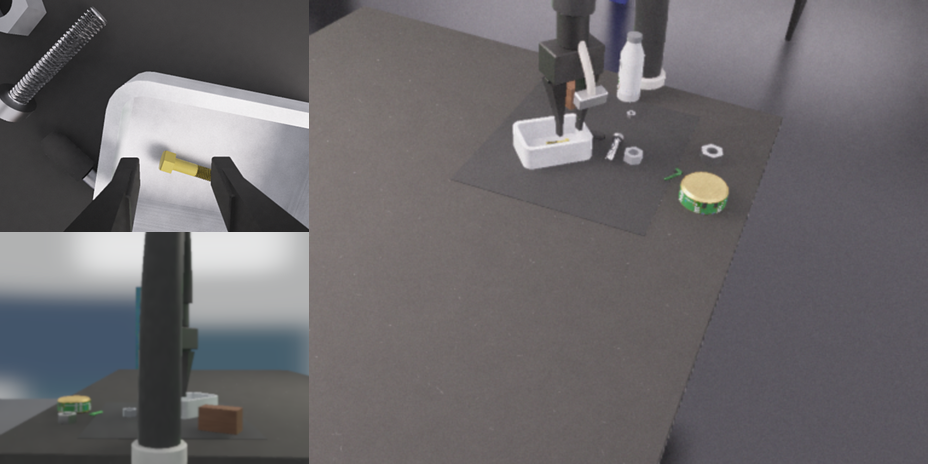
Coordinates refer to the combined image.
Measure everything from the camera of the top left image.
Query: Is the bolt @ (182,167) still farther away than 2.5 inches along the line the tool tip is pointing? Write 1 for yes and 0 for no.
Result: 0
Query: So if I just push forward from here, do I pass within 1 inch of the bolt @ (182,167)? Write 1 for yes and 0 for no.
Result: 1
